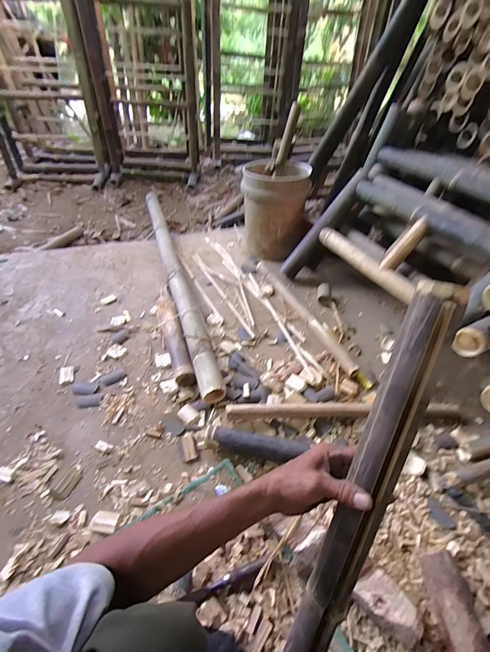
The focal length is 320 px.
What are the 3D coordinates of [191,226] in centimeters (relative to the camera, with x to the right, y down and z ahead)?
(-35.8, -66.8, 211.2)

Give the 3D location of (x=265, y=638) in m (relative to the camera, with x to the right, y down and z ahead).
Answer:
(0.035, 0.539, 0.549)

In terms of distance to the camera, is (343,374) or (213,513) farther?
(343,374)

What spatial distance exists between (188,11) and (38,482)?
8.464 ft

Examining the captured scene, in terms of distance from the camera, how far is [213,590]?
0.59 meters

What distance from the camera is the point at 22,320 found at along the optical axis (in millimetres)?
1095

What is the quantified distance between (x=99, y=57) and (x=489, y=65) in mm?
2190

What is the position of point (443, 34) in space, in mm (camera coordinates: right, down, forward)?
(690, -1016, 1101)

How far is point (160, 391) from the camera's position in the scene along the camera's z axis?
915 millimetres

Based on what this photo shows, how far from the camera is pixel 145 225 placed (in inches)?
82.52

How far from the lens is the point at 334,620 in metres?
0.42

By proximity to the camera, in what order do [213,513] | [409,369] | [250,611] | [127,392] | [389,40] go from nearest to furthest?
[409,369], [213,513], [250,611], [127,392], [389,40]

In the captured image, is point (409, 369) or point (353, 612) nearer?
point (409, 369)

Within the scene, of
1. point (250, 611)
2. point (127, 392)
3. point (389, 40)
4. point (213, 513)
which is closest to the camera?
point (213, 513)

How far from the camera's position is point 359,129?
1.60 m

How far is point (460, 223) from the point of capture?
37.11 inches

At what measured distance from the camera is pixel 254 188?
4.279 feet

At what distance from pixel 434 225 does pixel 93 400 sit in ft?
3.75

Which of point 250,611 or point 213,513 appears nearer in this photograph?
point 213,513

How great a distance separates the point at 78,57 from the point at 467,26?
6.746 feet

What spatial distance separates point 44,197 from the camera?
2.17 meters

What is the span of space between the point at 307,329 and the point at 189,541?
836 millimetres

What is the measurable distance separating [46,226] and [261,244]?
147.0 cm
